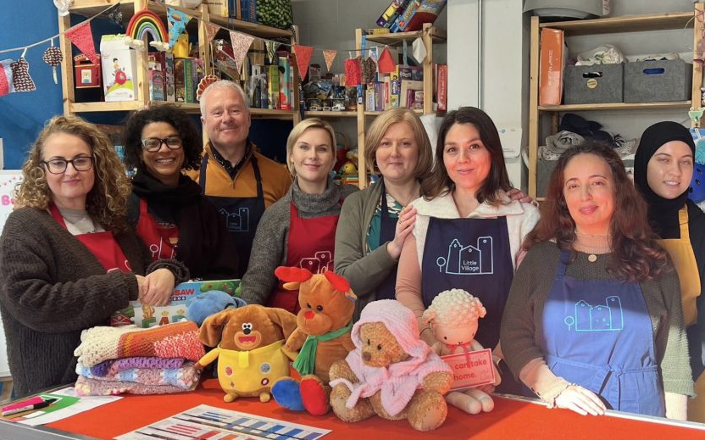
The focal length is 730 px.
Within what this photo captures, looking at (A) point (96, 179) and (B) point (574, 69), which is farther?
(B) point (574, 69)

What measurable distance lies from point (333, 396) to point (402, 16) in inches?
149

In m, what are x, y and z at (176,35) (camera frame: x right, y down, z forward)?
(-0.93, -0.98, 3.88)

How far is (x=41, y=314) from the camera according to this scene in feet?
6.37

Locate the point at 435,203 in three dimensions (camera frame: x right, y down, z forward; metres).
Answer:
(0.26, -0.05, 2.25)

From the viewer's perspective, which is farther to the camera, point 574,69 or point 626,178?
point 574,69

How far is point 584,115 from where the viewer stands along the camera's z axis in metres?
4.80

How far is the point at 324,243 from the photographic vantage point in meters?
2.55

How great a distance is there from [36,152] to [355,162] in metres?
3.26

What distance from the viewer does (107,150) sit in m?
2.29

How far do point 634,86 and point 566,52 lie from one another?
0.52 meters

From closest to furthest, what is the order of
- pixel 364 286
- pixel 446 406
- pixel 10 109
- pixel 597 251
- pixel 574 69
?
pixel 446 406 → pixel 597 251 → pixel 364 286 → pixel 10 109 → pixel 574 69

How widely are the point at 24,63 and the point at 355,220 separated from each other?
197 cm

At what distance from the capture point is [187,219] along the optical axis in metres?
2.55

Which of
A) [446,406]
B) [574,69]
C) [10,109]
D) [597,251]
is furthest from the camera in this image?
[574,69]

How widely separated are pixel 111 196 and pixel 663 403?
170 cm

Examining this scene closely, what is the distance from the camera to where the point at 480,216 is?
2.19 meters

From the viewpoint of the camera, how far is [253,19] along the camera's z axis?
4875 millimetres

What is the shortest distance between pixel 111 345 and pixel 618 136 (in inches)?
142

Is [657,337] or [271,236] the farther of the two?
[271,236]

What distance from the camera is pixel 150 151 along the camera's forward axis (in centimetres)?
264

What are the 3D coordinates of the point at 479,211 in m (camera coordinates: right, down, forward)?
(0.38, -0.03, 2.18)

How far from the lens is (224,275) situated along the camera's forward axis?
263 centimetres
